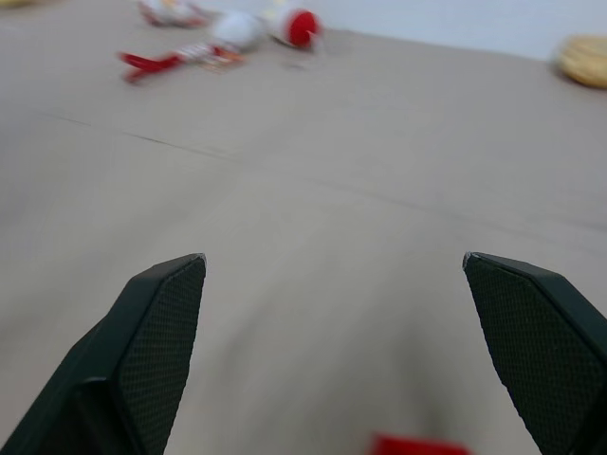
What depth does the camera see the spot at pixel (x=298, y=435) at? 14.1 cm
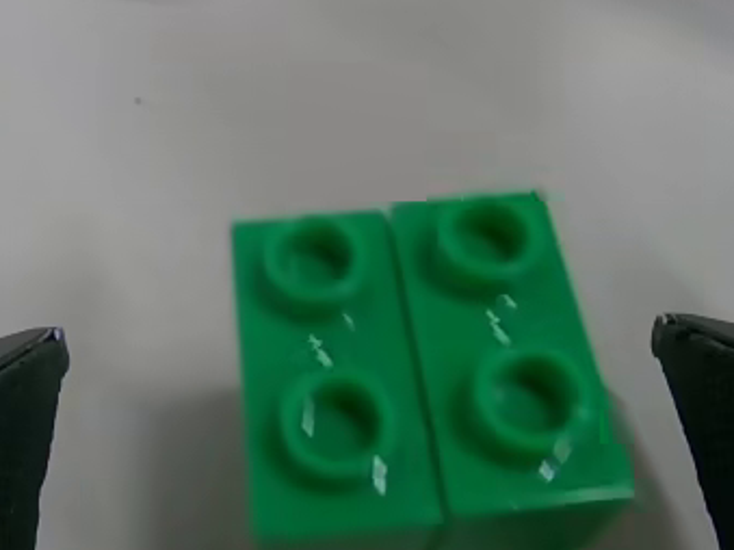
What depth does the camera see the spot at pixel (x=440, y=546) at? 8.5 cm
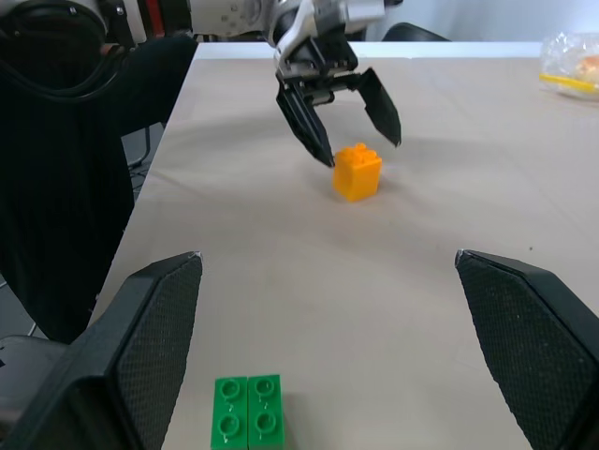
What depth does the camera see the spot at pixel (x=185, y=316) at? 8.7 cm
